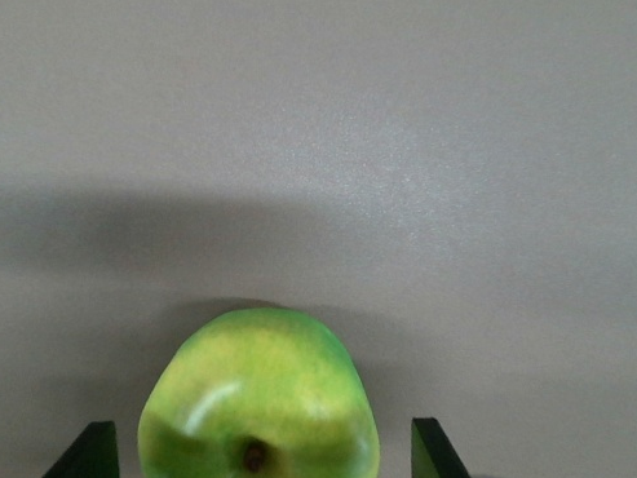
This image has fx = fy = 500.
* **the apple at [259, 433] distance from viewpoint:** 15.0 cm.
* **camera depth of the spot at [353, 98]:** 20.4 cm.
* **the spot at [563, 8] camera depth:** 20.9 cm.
